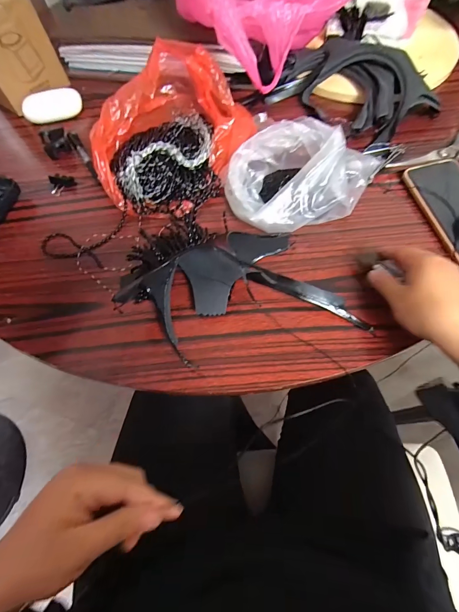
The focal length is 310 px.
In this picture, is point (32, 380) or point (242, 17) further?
point (32, 380)

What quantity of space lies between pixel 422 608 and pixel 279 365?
0.277 metres

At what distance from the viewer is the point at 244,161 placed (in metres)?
0.407

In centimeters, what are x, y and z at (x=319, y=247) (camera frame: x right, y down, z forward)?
(11.7, -7.6, 39.9)

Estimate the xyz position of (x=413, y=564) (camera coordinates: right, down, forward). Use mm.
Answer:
(197, 277, 329)

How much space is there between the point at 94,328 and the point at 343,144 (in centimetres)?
36.4

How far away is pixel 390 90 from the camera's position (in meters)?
0.448

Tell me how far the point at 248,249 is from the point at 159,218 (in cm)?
14.2

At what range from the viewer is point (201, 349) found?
13.51 inches

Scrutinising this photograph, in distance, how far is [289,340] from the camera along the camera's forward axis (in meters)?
0.345

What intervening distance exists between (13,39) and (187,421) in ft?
2.128

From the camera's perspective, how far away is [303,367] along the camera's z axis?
0.332 metres

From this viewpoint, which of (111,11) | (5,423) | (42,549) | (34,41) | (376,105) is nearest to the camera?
(42,549)

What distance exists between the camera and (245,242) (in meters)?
0.370

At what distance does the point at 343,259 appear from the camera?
0.381 metres

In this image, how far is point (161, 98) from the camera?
51.2cm

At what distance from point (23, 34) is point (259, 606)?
0.855 metres

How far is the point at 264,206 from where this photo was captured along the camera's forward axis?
0.375 metres

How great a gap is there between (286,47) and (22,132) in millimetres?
503

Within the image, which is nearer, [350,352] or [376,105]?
[350,352]

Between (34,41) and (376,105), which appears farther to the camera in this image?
(34,41)

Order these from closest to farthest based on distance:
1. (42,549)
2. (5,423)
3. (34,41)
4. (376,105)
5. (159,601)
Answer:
(42,549) → (159,601) → (376,105) → (34,41) → (5,423)

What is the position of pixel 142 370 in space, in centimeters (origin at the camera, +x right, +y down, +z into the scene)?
(-9.7, 7.2, 34.2)
